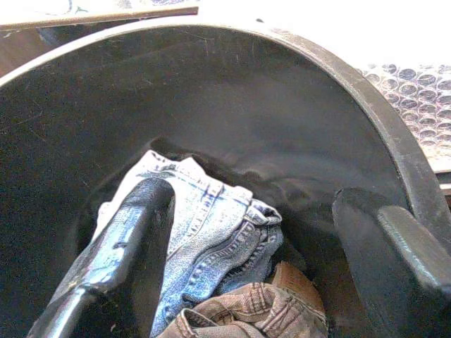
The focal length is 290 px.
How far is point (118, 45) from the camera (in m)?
0.220
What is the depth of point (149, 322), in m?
0.076
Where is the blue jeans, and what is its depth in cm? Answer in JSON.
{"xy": [226, 234], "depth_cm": 31.6}
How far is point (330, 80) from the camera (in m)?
0.137
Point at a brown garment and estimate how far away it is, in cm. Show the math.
Location: (258, 310)
Edge pixels: (182, 310), (318, 310)
Size in the image = 318 - 182 = 136 px
Real size ≈ 11.6 cm
Depth = focal length × real size / size in the image = 290 × 11.6 / 136 = 24.7 cm
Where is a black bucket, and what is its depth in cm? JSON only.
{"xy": [251, 98], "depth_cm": 23.0}
